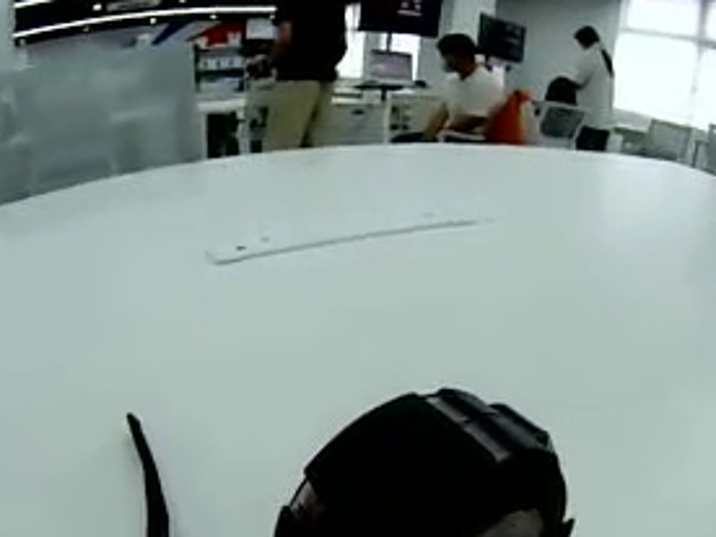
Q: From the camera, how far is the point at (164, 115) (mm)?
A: 1069 mm
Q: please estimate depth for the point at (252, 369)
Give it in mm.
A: 319 mm
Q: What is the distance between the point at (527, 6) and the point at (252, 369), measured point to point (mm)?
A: 7784 mm
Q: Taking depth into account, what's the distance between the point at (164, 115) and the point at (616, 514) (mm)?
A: 1098 mm
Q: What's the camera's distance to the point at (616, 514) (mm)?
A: 203 mm
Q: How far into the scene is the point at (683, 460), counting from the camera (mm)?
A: 234 mm
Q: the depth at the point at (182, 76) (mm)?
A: 1083 mm
